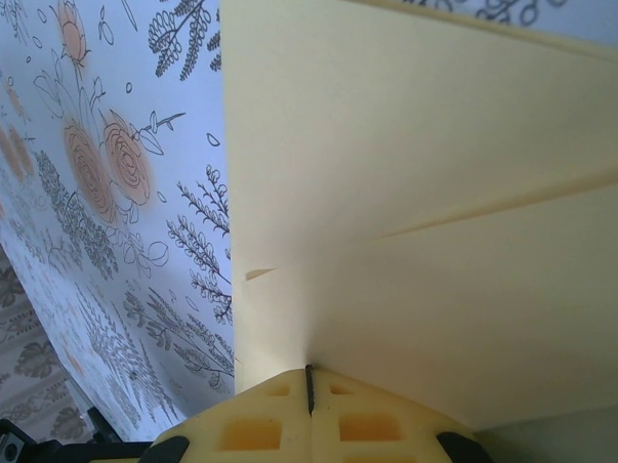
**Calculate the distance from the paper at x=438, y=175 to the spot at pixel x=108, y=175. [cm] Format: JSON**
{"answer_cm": 12.3}

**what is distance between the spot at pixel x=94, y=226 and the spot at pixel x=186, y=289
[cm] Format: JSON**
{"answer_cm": 7.7}

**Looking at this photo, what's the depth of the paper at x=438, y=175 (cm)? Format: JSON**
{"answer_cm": 5.3}

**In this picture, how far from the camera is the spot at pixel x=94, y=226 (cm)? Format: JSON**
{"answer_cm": 17.7}

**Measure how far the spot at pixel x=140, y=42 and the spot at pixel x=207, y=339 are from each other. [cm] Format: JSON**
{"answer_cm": 9.0}

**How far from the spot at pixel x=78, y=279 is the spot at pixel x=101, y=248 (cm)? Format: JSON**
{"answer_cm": 9.0}

